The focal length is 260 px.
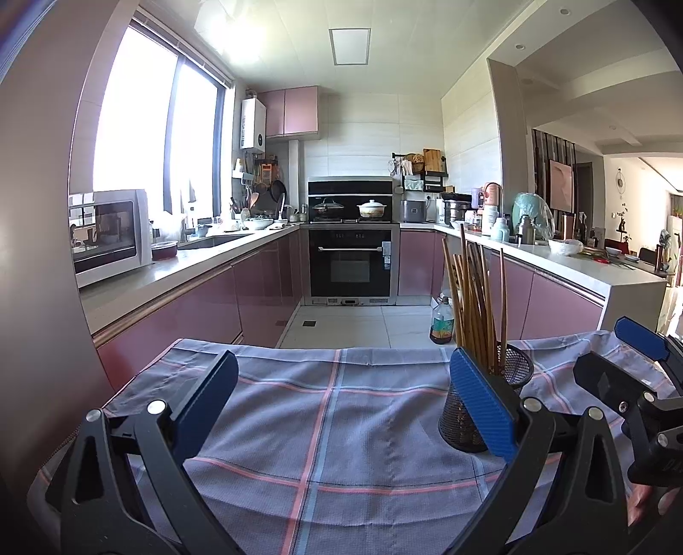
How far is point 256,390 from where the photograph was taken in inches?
12.30

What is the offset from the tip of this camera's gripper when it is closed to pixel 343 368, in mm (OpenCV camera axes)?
(0, 100, 240)

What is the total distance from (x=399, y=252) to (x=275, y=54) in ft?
6.843

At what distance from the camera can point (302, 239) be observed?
2.350 metres

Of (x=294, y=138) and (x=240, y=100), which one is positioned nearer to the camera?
(x=240, y=100)

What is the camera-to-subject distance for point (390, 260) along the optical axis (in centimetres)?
236.1

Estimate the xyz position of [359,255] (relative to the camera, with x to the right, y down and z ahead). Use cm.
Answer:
(14.3, -18.9, 237.4)

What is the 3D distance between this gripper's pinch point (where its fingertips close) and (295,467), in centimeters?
17.4

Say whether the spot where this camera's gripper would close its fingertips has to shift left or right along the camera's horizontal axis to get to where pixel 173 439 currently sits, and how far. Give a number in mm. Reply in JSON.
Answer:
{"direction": "left", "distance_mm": 52}

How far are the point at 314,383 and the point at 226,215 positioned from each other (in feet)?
6.931

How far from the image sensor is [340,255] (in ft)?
7.813

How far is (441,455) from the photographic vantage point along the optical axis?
0.210 metres

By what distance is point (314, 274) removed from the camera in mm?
2434

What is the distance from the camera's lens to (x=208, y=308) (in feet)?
2.653

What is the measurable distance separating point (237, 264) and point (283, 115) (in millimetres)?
2023

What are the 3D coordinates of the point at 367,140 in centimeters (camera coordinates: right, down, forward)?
(25.6, -147.4, 258.5)

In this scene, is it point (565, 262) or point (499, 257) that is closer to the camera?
point (565, 262)

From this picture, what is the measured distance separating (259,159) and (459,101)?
83.72 inches

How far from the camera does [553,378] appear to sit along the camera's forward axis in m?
0.281

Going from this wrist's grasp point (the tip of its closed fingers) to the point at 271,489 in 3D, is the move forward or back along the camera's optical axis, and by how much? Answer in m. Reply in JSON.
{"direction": "forward", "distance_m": 0.044}

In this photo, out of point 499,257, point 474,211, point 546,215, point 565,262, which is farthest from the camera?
point 474,211

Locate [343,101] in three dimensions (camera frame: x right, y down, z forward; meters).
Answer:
(-0.004, -1.938, 2.469)

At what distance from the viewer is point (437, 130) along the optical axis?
8.228 feet

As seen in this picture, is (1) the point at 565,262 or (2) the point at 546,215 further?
(2) the point at 546,215

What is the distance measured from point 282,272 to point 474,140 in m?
1.918

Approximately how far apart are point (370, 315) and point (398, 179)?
1472mm

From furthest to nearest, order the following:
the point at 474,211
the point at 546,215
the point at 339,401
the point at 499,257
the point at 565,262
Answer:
the point at 474,211, the point at 546,215, the point at 499,257, the point at 565,262, the point at 339,401
